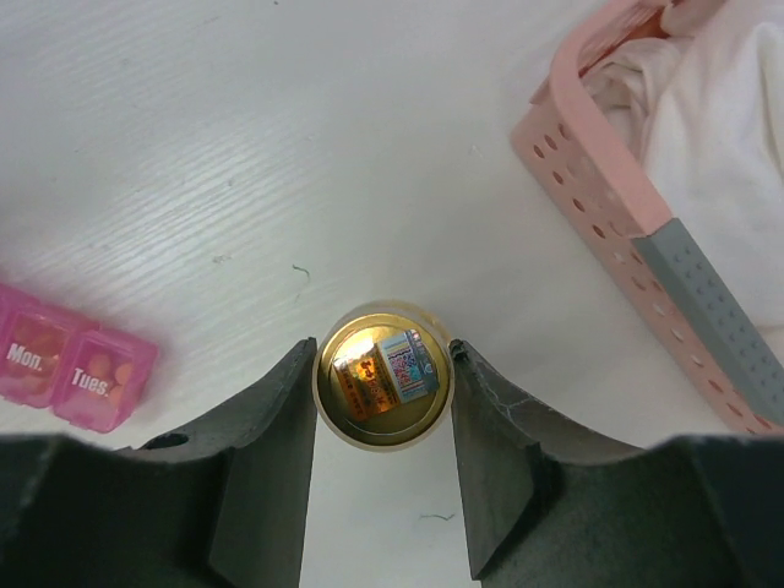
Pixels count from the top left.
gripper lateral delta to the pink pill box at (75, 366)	Left by 0.13 meters
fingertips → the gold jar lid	0.02 meters
